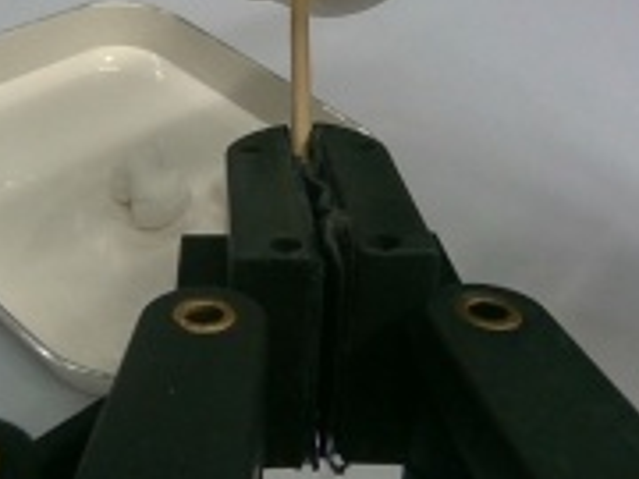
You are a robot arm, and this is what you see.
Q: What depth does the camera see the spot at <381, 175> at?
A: 8.9 cm
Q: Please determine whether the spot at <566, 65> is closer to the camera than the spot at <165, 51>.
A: no
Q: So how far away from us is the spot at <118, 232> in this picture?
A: 24.5 cm
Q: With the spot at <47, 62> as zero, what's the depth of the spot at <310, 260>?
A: -21.8 cm
